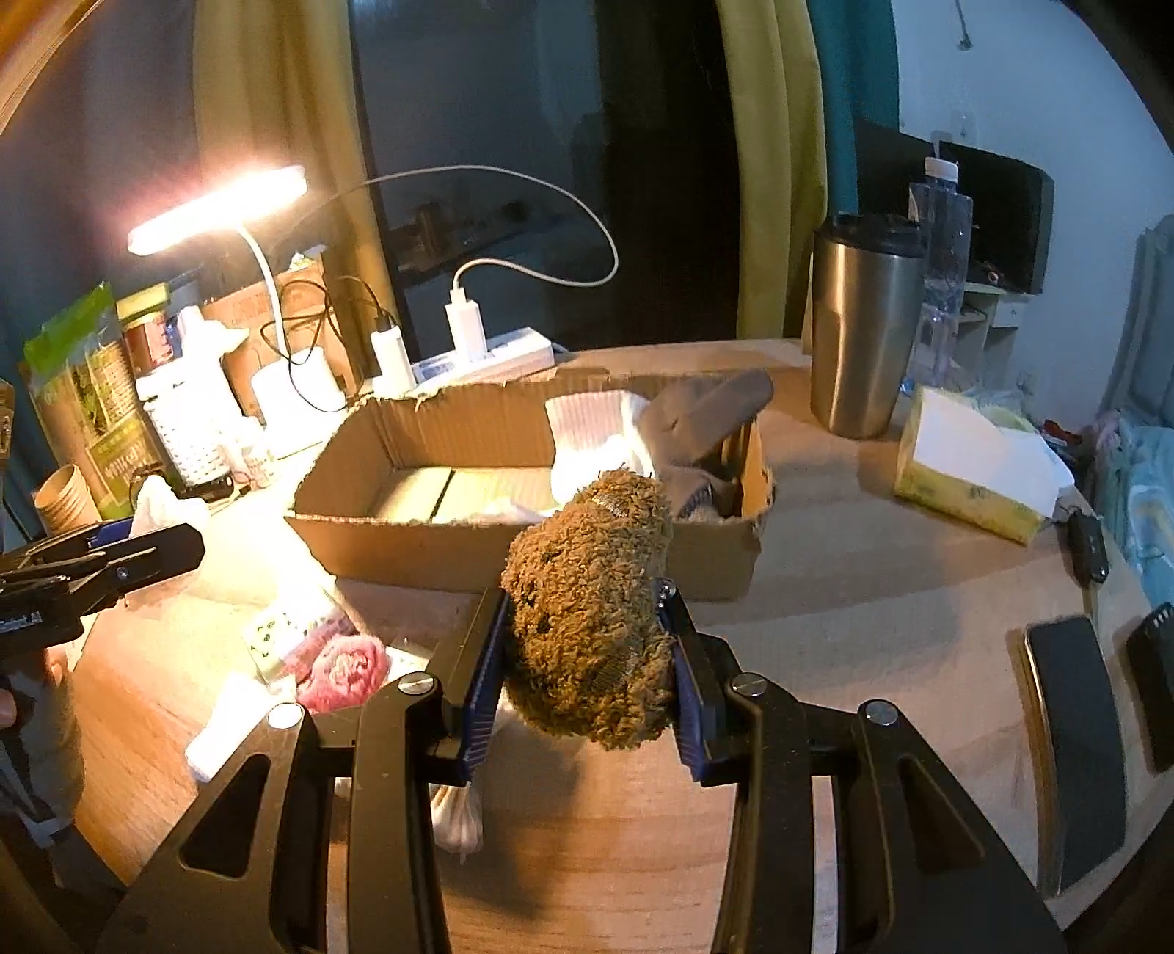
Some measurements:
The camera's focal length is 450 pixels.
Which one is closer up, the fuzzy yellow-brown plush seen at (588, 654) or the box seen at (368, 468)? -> fuzzy yellow-brown plush
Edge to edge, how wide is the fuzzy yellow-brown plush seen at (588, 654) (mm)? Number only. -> 33
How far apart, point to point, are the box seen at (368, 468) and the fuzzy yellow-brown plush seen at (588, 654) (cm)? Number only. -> 27.4
